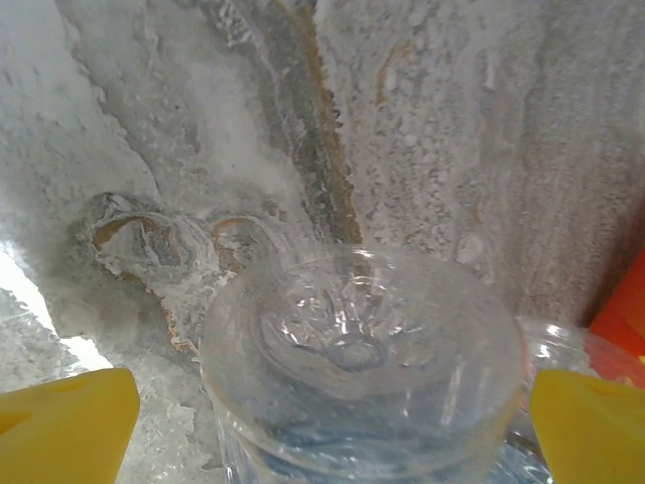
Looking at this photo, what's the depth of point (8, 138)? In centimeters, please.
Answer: 7.9 cm
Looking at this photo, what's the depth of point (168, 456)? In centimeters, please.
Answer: 12.8 cm
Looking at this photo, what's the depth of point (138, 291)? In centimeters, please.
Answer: 10.1 cm
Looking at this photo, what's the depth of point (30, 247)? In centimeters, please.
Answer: 8.9 cm
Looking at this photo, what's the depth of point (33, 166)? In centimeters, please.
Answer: 8.2 cm
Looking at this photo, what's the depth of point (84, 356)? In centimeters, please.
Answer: 10.4 cm
